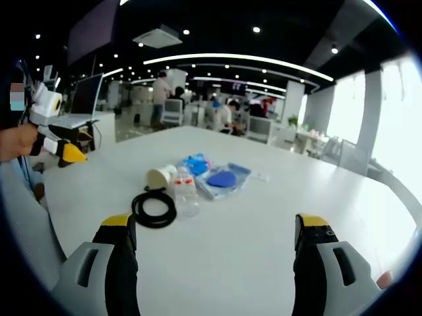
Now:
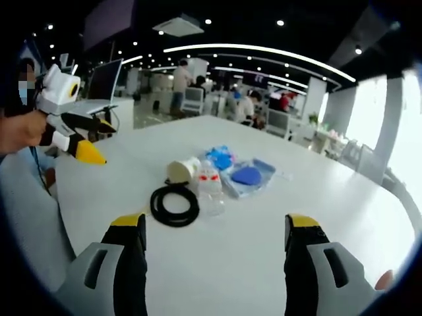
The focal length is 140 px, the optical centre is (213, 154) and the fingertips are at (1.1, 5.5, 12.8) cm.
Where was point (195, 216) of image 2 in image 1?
[173, 218]
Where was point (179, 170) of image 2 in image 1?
[156, 177]
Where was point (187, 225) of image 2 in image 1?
[166, 226]
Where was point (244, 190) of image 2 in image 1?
[219, 192]
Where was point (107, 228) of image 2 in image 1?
[97, 228]
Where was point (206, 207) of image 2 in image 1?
[181, 209]
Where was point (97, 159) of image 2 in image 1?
[80, 158]
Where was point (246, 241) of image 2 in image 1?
[223, 239]
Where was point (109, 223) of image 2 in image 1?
[100, 223]
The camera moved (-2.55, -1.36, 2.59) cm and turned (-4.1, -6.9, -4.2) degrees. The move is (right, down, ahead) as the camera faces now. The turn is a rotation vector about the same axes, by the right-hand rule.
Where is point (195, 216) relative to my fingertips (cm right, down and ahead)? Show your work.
In image 1: (173, 218)
Lens distortion: too large to triangulate
Estimated depth ≈ 26.6 cm
Right of the camera ≈ -3.7 cm
Down from the camera ≈ 12.6 cm
Offset = (right, down, depth) − fingertips = (-3.7, 12.6, 26.6) − (1.1, 5.5, 12.8) = (-4.8, 7.1, 13.8) cm
If I closed now, would that point be between the fingertips? no
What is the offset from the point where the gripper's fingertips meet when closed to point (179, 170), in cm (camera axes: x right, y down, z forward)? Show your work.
In image 1: (156, 177)
Lens distortion: small
With the camera's turn undone = (156, 177) rotated by (4.1, 6.9, 4.2) degrees = (174, 163)
Shift in y = 163 − 170 = -7 px, too small to triangulate
Estimated depth ≈ 32.3 cm
Right of the camera ≈ -8.1 cm
Down from the camera ≈ 3.6 cm
Offset = (right, down, depth) − fingertips = (-8.1, 3.6, 32.3) − (1.1, 5.5, 12.8) = (-9.2, -1.9, 19.5) cm
If I closed now, would that point be between the fingertips? no
